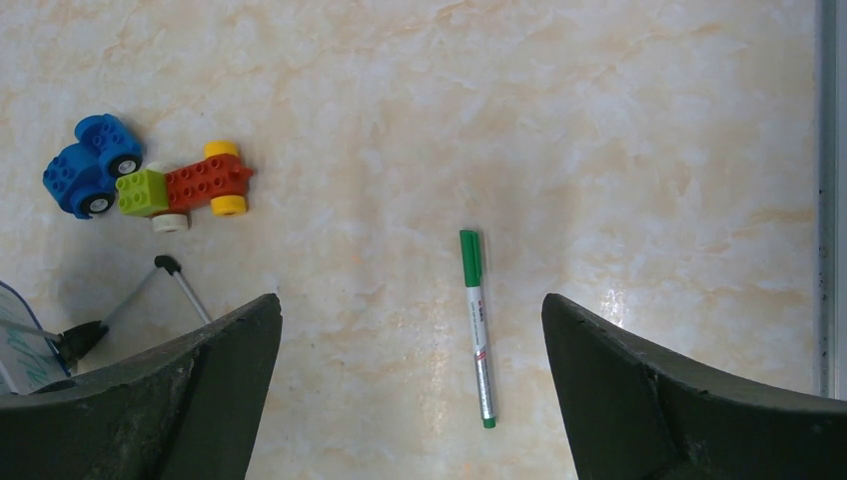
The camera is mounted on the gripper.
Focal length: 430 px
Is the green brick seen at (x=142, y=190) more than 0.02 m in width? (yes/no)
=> Yes
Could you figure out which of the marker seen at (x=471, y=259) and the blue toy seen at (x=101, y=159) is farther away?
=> The blue toy
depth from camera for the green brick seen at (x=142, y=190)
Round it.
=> About 35 cm
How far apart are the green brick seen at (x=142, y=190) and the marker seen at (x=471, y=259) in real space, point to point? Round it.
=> About 27 cm
